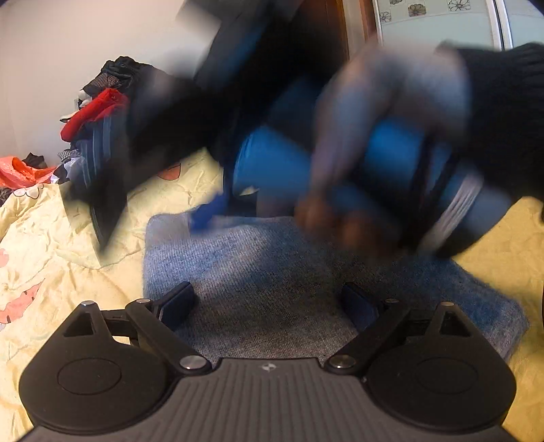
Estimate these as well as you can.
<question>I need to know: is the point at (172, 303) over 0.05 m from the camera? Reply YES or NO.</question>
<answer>YES.</answer>
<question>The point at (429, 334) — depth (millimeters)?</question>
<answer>66 mm, roughly.</answer>
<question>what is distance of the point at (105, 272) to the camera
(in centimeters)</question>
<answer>Roughly 20.7 cm.</answer>
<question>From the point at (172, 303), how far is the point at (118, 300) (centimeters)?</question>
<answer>Around 10.4 cm.</answer>
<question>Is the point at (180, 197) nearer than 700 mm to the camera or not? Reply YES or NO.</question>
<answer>YES.</answer>
